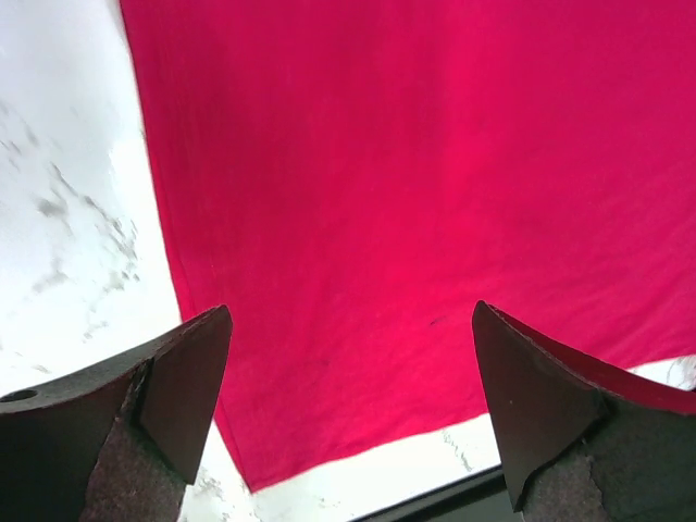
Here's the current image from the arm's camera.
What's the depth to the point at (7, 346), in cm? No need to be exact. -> The depth is 22 centimeters.
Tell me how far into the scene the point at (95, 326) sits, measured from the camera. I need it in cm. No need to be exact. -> That's 24 centimeters.
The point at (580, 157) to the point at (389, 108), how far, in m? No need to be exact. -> Straight line: 0.15 meters.
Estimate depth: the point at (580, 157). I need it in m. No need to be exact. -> Looks like 0.30 meters.
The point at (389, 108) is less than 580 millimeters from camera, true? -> yes
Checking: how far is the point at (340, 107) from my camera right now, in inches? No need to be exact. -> Around 9 inches.
